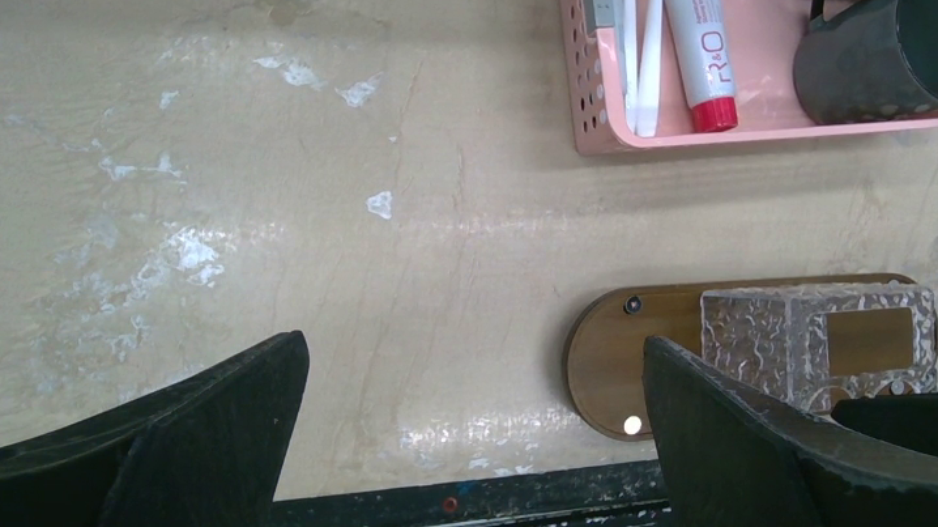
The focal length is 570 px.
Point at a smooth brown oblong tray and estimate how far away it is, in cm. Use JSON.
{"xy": [602, 353], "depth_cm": 36.2}
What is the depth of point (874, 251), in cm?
45.2
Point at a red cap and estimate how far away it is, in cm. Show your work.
Pixel: (715, 113)
Opposite edges: (694, 116), (736, 113)
Apparent span = sqrt((736 - 694)^2 + (116 - 113)^2) = 42 px
Actual span ≈ 2.7 cm
Depth = focal length * actual span / apparent span = 570 * 2.7 / 42 = 36.6 cm
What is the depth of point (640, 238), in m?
0.40
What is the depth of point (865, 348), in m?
0.31
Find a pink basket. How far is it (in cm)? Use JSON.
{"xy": [764, 0], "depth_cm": 42.4}
